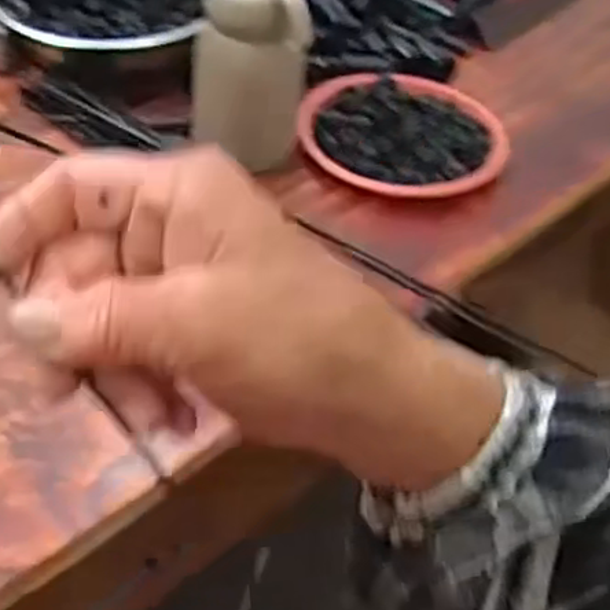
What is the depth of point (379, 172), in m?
0.691
